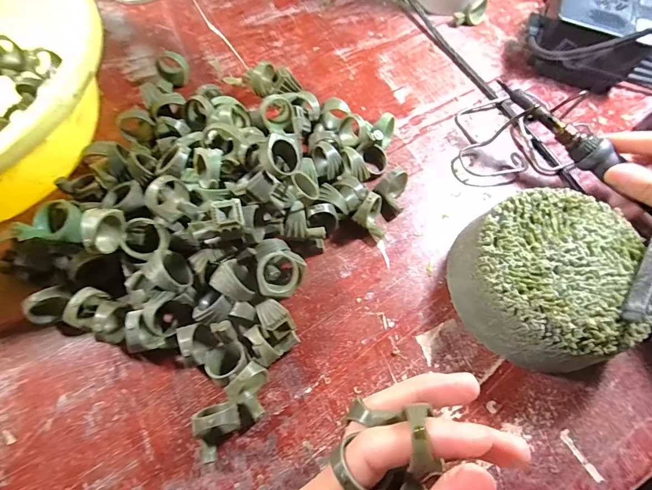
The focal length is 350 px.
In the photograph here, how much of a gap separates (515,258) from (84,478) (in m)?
0.260

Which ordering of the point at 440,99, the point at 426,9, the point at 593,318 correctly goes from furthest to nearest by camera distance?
the point at 426,9, the point at 440,99, the point at 593,318

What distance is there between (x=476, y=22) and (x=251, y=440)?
40.2 cm

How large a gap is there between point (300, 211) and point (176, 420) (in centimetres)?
14.0

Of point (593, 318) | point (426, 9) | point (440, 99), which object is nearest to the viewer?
point (593, 318)

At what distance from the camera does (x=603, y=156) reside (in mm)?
239

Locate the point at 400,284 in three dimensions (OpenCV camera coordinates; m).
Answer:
(0.050, 0.026, 0.237)

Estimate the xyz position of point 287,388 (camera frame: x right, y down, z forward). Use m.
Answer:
(-0.023, 0.084, 0.207)

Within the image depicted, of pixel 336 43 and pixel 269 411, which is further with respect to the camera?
pixel 336 43

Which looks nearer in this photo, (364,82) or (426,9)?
(364,82)

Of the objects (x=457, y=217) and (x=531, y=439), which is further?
(x=457, y=217)

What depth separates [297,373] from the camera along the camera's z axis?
0.211 metres

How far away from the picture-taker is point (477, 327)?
8.64 inches

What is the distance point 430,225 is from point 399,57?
0.171 meters

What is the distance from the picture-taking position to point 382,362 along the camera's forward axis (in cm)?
21.6

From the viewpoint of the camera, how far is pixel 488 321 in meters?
0.209

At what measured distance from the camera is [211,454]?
18.6cm

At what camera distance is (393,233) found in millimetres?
252

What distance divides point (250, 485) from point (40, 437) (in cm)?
11.5

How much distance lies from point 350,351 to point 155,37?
315mm

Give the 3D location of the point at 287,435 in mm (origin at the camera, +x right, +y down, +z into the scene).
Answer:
(-21, 106, 197)

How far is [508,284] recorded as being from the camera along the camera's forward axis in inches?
7.72

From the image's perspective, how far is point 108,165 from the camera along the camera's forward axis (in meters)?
0.221
